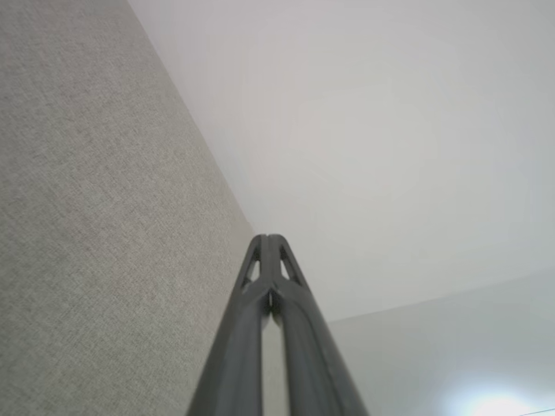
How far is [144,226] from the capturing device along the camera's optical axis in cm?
23.5

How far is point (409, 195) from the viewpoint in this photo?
2.077 ft

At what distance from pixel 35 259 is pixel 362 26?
20.96 inches

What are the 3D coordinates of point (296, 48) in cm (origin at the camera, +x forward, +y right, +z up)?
(49.8, 3.3, 28.5)

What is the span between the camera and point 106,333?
0.588ft

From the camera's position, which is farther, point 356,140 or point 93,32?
point 356,140

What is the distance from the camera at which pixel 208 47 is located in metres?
0.515

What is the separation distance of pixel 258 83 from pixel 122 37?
0.279 meters

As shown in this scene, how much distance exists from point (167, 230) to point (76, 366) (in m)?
0.125

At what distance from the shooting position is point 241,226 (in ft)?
1.433

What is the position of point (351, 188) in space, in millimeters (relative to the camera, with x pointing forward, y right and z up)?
(642, 165, 46)

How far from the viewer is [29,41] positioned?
0.189 m

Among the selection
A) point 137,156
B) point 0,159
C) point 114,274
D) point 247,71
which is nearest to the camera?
point 0,159

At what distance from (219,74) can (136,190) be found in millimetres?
386

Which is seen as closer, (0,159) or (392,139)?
(0,159)

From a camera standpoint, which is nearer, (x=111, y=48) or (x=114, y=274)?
(x=114, y=274)

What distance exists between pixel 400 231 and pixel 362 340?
45.1 centimetres

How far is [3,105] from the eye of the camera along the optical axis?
159 millimetres

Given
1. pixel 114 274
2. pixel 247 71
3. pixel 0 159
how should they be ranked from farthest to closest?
1. pixel 247 71
2. pixel 114 274
3. pixel 0 159

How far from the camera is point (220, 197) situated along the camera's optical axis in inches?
15.67

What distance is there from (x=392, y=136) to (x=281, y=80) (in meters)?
0.245

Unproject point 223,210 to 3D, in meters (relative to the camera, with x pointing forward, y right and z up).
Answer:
(0.394, -0.075, -0.003)

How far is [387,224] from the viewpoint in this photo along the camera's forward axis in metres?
0.687
